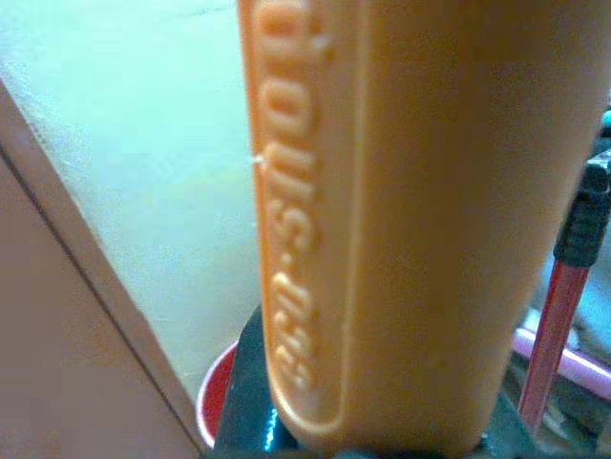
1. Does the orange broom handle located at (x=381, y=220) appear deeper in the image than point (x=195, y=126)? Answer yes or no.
no
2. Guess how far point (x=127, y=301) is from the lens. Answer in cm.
55.3 centimeters.
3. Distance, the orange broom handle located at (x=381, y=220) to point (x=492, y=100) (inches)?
My estimate is 0.8 inches.
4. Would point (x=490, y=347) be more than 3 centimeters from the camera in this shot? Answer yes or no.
yes
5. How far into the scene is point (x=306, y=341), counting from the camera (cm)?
Point (x=306, y=341) sits about 6.8 centimeters away.
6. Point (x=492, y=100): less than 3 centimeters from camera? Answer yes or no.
no
